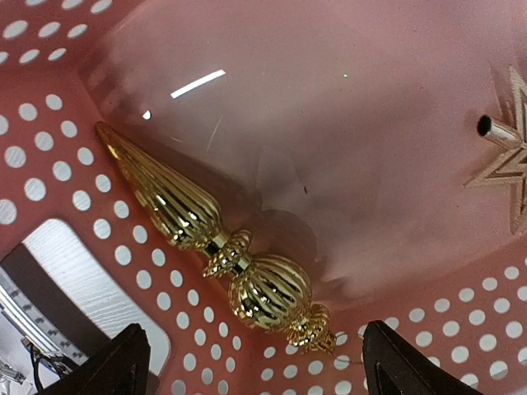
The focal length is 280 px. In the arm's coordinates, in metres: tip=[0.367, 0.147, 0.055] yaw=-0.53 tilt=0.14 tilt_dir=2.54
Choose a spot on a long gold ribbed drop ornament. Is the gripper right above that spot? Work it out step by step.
Long gold ribbed drop ornament: at (269, 288)
Spot straight below the gripper: (264, 288)
Offset right in the image ≈ 0.002 m
Offset up in the image ≈ -0.001 m
Image right, in the arm's axes = (cos(yaw), sin(yaw)) = (cos(-0.53), sin(-0.53)) = (0.863, -0.506)
Image up, in the arm's axes = (-sin(yaw), cos(yaw)) = (0.506, 0.863)
Move = offset right · image right + offset up · image up = 0.002 · (0.863, -0.506) + (-0.001) · (0.506, 0.863) = (0.001, -0.002) m
Target = tip + move = (0.367, 0.147) + (0.001, -0.002) = (0.368, 0.145) m
Length of the move = √(0.001² + (-0.002)²) = 0.002 m
Lined up (within 0.02 m)? 0.002 < 0.02, so yes
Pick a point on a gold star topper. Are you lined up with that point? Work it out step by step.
Gold star topper: at (496, 174)
Spot straight below the gripper: (264, 288)
Offset right in the image ≈ 0.111 m
Offset up in the image ≈ 0.051 m
Image right, in the arm's axes = (cos(yaw), sin(yaw)) = (cos(-0.53), sin(-0.53)) = (0.863, -0.506)
Image up, in the arm's axes = (-sin(yaw), cos(yaw)) = (0.506, 0.863)
Move = offset right · image right + offset up · image up = 0.111 · (0.863, -0.506) + 0.051 · (0.506, 0.863) = (0.122, -0.012) m
Target = tip + move = (0.367, 0.147) + (0.122, -0.012) = (0.489, 0.135) m
Length of the move = √(0.122² + (-0.012)²) = 0.123 m
Lined up (within 0.02 m)? 0.123 ≥ 0.02, so no
